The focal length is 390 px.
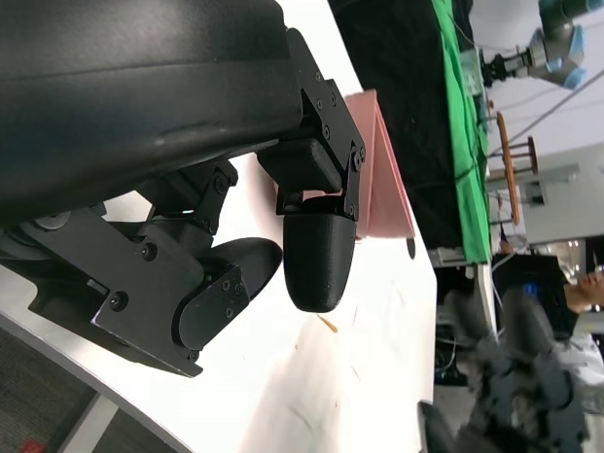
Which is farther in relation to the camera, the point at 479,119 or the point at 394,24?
the point at 479,119

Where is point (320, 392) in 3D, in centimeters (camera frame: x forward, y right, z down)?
(35.0, 1.7, 15.1)

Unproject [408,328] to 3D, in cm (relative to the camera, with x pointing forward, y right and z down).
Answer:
(63.9, 17.9, 17.0)

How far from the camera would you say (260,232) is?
0.305 metres

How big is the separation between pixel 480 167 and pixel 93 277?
127.4 centimetres

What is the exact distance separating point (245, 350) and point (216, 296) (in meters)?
0.178

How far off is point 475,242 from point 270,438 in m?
1.000

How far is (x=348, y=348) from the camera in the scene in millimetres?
419

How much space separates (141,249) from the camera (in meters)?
0.085

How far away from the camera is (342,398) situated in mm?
388

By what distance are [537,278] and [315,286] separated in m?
1.631

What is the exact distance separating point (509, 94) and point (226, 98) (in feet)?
7.628

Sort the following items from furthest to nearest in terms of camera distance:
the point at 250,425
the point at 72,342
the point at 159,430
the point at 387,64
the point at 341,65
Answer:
1. the point at 387,64
2. the point at 341,65
3. the point at 250,425
4. the point at 159,430
5. the point at 72,342

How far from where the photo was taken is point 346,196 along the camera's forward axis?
0.135 meters

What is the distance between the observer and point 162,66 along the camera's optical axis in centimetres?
6.2

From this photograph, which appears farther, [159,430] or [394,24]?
[394,24]

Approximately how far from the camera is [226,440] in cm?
23.9

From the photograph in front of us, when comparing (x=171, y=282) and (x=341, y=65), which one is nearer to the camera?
(x=171, y=282)

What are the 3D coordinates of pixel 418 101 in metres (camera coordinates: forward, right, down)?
(0.929, 0.284, -0.304)

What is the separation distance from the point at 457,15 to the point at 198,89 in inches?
46.23

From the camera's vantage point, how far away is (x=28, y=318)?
156 millimetres

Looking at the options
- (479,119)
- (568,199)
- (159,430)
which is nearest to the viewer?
(159,430)

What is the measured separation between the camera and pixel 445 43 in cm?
85.5
